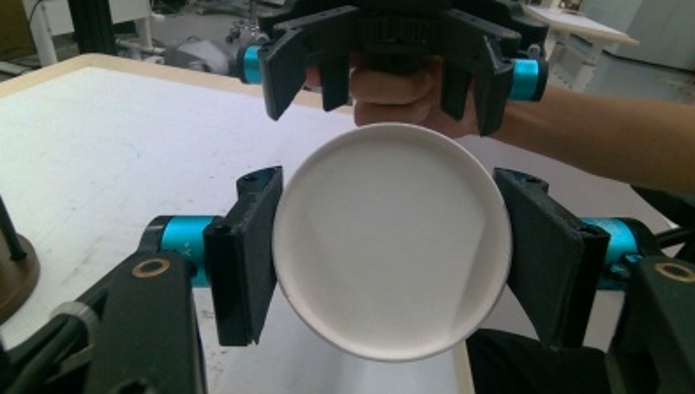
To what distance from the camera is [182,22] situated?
3.214m

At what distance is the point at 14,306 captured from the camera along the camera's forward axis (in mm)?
230

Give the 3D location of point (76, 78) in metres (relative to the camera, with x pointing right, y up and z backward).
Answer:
(-0.369, 0.161, -0.522)

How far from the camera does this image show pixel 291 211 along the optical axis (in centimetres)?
8.2

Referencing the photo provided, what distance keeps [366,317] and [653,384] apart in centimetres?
5.0

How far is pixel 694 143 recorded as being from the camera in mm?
280

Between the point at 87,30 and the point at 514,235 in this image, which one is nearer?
the point at 514,235

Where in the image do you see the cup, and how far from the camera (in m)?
(394, 241), 0.082 m

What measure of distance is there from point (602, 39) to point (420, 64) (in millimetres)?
3345

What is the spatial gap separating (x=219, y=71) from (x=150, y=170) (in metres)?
1.690

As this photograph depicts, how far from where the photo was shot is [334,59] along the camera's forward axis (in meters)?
0.191

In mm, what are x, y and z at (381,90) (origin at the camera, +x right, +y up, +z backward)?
(19, 58, -209)

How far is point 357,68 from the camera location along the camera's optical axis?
0.700 ft

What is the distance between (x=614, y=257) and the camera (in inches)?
2.89

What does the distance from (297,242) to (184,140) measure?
0.394 meters

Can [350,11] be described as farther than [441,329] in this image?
Yes

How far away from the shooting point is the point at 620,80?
13.108 ft

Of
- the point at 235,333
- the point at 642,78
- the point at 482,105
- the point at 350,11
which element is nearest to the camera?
the point at 235,333
